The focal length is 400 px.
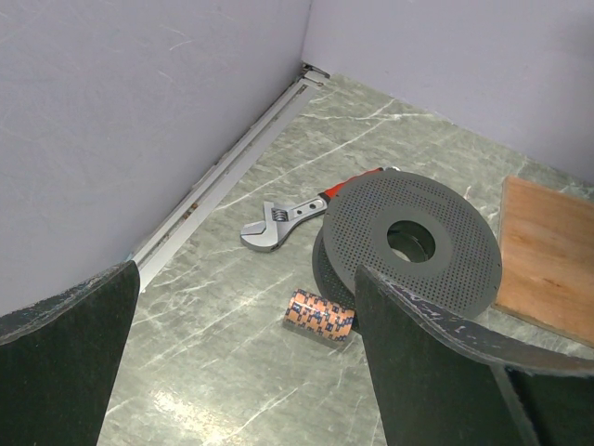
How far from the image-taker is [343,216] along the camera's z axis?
458 millimetres

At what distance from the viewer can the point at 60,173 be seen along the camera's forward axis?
333 mm

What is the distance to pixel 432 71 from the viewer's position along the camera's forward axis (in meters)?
0.644

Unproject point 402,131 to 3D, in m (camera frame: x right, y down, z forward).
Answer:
(0.166, -0.145, 0.654)

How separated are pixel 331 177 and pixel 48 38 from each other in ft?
1.274

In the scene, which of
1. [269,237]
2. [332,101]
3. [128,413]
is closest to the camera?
[128,413]

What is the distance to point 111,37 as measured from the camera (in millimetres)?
317

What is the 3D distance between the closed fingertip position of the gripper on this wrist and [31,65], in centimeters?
24.1

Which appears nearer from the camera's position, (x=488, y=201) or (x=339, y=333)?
(x=339, y=333)

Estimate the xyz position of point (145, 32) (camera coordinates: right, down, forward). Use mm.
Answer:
(-136, -170, 348)

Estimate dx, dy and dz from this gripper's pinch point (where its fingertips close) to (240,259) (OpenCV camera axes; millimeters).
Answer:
(-49, 26, 334)

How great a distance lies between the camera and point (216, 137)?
0.563 metres

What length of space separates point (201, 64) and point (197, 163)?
14.2 centimetres

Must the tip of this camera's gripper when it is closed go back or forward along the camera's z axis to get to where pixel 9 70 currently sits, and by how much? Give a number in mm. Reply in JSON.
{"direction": "forward", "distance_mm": 104}

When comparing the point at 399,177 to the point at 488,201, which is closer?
the point at 399,177

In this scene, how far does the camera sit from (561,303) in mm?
503

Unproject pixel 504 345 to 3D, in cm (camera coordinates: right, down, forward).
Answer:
(4.0, 2.4, 8.1)

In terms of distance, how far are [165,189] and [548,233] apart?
51.0cm

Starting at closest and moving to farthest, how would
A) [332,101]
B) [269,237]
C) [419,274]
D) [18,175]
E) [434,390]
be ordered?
1. [434,390]
2. [18,175]
3. [419,274]
4. [269,237]
5. [332,101]

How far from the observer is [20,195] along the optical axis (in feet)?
1.001

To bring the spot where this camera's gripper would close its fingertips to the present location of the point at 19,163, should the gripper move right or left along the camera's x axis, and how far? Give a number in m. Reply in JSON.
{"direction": "left", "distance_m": 0.196}

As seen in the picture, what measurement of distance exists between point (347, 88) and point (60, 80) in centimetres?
50.0

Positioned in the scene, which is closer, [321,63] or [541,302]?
[541,302]

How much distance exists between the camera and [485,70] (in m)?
0.608

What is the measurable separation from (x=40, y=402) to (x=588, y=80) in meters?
0.691

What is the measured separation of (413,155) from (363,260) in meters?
0.265

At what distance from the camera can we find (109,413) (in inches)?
14.47
